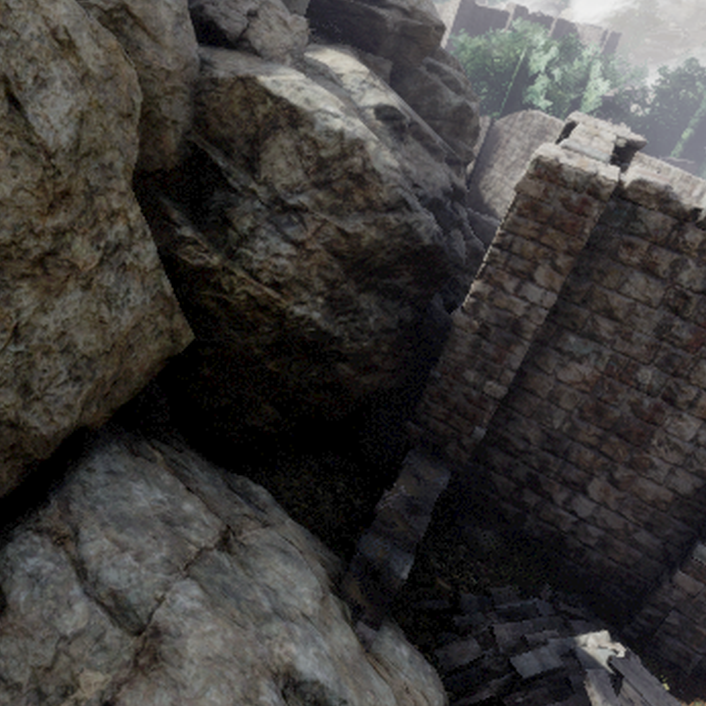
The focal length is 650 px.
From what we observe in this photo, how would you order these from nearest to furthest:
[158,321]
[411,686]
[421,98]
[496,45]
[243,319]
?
[411,686], [158,321], [243,319], [421,98], [496,45]

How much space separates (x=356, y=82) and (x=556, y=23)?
4725 centimetres

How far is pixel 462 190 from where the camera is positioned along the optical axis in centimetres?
1929

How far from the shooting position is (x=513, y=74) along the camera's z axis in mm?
42457

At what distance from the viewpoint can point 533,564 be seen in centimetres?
1332

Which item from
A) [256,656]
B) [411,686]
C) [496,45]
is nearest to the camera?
[256,656]

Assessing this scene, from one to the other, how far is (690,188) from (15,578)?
100 feet

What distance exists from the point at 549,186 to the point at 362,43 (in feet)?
35.6

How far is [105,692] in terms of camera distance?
7028 millimetres

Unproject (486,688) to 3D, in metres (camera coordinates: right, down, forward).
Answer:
(1.86, 4.89, 10.75)

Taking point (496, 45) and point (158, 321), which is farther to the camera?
point (496, 45)

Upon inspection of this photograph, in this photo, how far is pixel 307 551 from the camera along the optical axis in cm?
1027

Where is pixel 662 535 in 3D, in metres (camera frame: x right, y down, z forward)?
(5.27, 3.07, 12.80)

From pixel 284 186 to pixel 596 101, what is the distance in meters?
39.8

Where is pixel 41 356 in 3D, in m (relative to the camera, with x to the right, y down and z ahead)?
(-4.16, 0.03, 8.25)

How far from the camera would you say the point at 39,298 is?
8.13 metres

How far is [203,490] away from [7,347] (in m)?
3.94

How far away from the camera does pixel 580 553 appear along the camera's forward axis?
1360 cm

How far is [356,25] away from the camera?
18.4 meters

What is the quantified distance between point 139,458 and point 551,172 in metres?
7.79

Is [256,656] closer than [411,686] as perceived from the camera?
Yes

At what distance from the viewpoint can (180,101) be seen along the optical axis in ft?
35.5

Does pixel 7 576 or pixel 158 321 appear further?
pixel 158 321
